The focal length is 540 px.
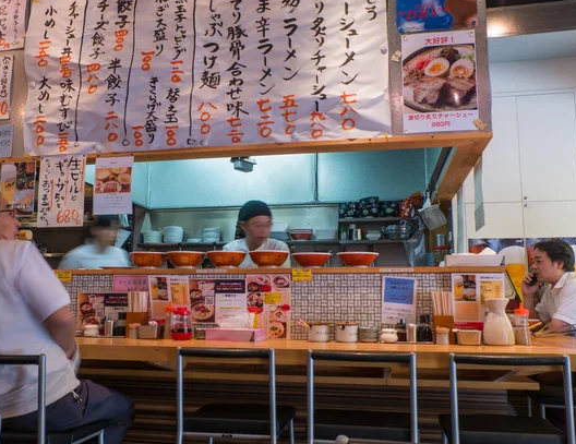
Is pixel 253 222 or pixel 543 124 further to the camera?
pixel 543 124

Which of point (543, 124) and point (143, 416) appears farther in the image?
point (543, 124)

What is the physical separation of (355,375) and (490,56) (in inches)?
185

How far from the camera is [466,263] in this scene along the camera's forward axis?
274cm

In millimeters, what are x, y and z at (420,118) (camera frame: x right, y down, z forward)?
(692, -542, 2839)

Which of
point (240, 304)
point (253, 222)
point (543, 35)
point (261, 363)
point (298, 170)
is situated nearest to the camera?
point (261, 363)

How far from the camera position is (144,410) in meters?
2.94

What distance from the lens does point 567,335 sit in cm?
338

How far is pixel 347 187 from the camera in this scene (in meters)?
6.59

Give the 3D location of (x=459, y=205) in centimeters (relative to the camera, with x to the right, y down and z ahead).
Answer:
(188, -18, 596)

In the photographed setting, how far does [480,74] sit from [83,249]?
3326 millimetres

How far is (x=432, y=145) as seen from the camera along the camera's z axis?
9.46 feet

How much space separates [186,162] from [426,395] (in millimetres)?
4895

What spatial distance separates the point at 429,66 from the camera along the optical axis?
114 inches

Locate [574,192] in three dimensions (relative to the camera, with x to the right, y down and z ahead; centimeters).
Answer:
(300, -31, 571)

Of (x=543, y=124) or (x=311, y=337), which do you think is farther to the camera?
(x=543, y=124)

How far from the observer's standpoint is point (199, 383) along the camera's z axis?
290 centimetres

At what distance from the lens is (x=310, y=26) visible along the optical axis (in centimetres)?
305

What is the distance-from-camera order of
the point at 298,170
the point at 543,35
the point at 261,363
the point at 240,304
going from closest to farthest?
the point at 261,363, the point at 240,304, the point at 543,35, the point at 298,170

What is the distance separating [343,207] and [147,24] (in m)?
3.42

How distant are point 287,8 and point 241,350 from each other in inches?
79.8

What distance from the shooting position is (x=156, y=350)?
2.33 m

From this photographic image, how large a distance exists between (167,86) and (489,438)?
2.47 meters
